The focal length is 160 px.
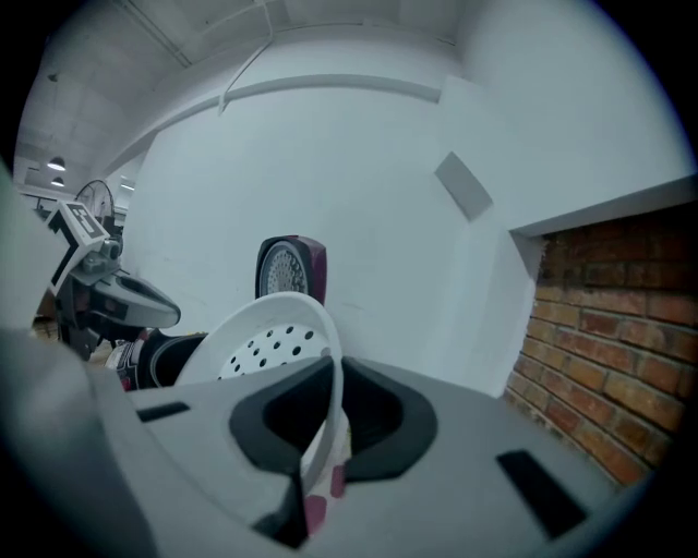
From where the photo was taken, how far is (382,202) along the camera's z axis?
551 mm

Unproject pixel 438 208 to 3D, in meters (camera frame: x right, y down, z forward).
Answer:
(0.361, -0.261, 0.527)

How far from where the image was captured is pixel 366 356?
1.865ft

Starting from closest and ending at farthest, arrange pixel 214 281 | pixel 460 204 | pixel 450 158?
pixel 450 158, pixel 460 204, pixel 214 281

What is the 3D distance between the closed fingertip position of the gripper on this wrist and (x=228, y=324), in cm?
15.4

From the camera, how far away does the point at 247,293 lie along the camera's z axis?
612 millimetres

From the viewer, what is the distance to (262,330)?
0.603 ft

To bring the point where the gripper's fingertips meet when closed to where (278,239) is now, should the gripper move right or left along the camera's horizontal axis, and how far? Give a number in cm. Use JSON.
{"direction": "left", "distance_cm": 12.9}

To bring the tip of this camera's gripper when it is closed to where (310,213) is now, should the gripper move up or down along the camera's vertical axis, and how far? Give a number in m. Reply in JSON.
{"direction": "up", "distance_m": 0.299}

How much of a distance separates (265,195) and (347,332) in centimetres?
63.0

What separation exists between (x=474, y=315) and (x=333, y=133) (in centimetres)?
86.3

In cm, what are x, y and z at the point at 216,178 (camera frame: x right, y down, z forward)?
(-61.6, -50.2, 62.1)

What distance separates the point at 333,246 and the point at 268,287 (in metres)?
0.268

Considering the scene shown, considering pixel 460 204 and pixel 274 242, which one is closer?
pixel 274 242

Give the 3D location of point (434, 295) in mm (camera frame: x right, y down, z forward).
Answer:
(332, 59, 537)

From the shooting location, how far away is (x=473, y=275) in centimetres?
45.3

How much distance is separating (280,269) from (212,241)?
549 mm

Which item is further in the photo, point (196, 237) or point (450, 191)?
point (196, 237)

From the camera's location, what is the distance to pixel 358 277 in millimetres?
566

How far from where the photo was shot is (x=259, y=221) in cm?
60.1

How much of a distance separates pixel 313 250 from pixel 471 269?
526 millimetres

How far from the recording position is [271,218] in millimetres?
596

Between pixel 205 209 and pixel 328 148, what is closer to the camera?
pixel 328 148

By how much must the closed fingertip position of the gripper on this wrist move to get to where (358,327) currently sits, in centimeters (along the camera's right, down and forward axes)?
(6.8, 11.8, 46.3)

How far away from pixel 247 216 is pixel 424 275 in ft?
2.397

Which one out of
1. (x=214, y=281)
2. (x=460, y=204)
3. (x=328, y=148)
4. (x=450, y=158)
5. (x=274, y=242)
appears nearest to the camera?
(x=274, y=242)

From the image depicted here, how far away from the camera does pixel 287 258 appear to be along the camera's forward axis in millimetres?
333
